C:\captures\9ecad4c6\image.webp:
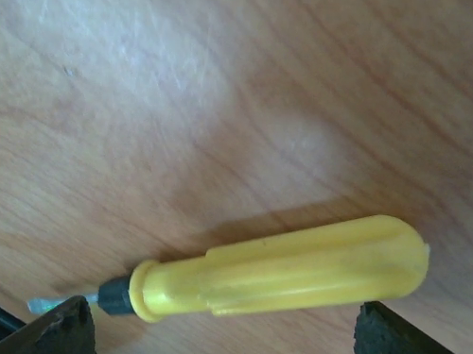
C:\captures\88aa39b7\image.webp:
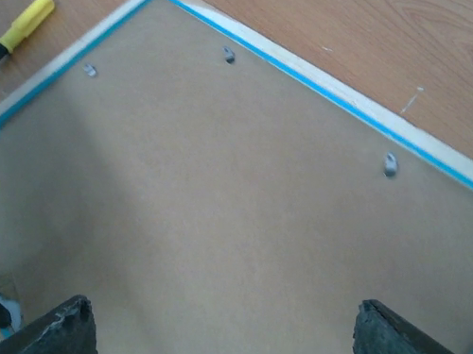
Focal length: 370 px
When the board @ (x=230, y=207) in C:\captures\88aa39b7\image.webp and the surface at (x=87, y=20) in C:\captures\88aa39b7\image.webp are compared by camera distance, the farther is the surface at (x=87, y=20) in C:\captures\88aa39b7\image.webp.
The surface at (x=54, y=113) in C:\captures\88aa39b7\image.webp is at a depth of 36.0 cm.
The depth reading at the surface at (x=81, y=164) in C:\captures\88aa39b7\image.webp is 33.0 cm.
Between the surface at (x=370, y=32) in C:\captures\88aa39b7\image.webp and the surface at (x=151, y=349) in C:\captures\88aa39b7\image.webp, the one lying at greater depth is the surface at (x=370, y=32) in C:\captures\88aa39b7\image.webp.
